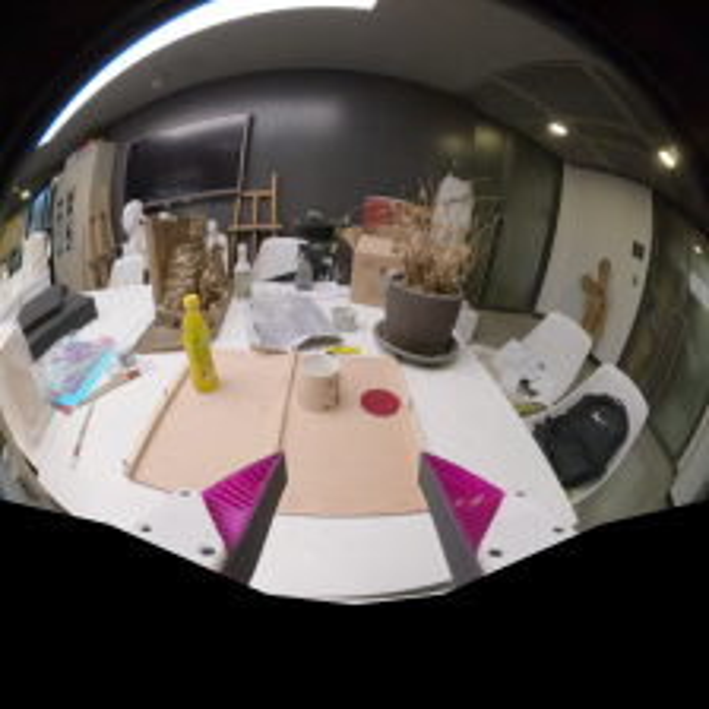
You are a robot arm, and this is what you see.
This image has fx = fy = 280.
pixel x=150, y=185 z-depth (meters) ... 1.78
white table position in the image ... x=349, y=545
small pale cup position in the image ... x=318, y=381
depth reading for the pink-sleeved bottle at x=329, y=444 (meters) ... no pink-sleeved bottle visible
